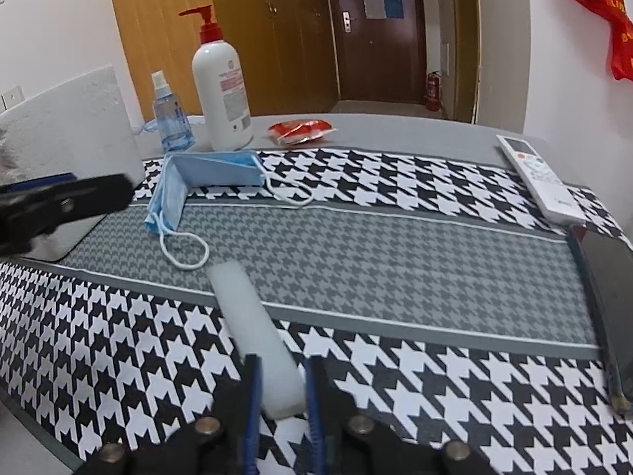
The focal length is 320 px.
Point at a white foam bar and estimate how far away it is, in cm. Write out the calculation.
Location: (251, 328)
Endpoints: (237, 348), (277, 330)
Size in the image = √((277 − 237)² + (348 − 330)²) = 44 px
Actual size ≈ 2.2 cm
Distance from the camera = focal length × actual size ÷ size in the image = 320 × 2.2 ÷ 44 = 16.0 cm
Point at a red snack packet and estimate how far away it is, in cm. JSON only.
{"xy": [289, 132], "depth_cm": 33.7}
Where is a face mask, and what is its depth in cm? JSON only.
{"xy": [185, 172], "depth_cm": 29.2}
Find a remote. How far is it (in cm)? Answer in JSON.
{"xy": [549, 191], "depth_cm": 20.4}
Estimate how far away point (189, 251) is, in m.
0.235
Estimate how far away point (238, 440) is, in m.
0.075
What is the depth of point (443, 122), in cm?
38.6
